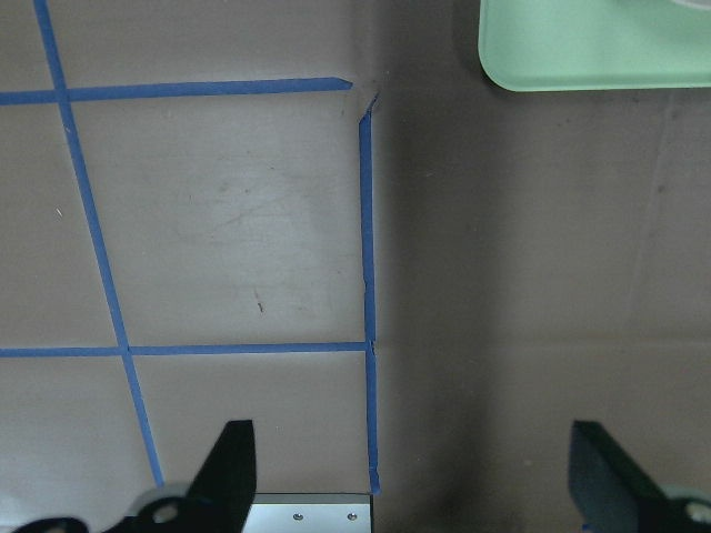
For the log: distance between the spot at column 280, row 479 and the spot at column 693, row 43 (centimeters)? 54.6 centimeters.
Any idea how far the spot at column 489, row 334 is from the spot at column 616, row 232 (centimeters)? 14.1 centimeters.
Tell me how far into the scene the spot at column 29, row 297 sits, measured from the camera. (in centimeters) 47.8 centimeters.
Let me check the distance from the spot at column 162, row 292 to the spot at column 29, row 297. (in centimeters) 12.6 centimeters.
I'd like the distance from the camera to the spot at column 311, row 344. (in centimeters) 49.1 centimeters.
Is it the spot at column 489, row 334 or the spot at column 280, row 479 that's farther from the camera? The spot at column 280, row 479.
